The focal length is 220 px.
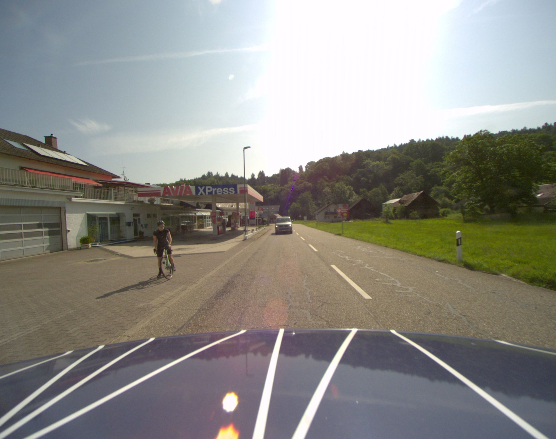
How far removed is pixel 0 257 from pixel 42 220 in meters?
2.89

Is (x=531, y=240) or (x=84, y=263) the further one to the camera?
(x=531, y=240)

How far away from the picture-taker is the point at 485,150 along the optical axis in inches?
1414

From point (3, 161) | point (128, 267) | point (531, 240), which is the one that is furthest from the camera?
point (3, 161)

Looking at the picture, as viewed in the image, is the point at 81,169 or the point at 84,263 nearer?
the point at 84,263

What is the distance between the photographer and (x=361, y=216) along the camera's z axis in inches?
2616

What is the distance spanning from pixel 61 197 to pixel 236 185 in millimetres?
12526

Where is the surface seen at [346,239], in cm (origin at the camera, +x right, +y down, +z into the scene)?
(530, 153, 1646)

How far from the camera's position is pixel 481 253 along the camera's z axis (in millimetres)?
8857

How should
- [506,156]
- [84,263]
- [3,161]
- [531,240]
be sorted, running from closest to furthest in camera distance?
1. [84,263]
2. [531,240]
3. [3,161]
4. [506,156]

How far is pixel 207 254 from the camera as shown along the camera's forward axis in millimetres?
11551

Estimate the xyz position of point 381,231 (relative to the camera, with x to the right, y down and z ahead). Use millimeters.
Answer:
(10905, 1266, 22405)

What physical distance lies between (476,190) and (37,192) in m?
59.8

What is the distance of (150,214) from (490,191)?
49414mm

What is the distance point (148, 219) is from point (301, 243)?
19.3 meters

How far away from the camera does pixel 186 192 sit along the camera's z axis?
21484mm

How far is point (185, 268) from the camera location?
8.44 meters

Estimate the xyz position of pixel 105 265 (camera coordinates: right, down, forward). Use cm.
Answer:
(-842, 224, 1069)

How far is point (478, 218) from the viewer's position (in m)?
35.2

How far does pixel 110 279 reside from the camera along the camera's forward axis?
7.61m

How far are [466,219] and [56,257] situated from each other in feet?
164

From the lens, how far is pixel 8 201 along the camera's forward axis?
12.1 meters

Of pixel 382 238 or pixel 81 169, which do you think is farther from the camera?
pixel 81 169
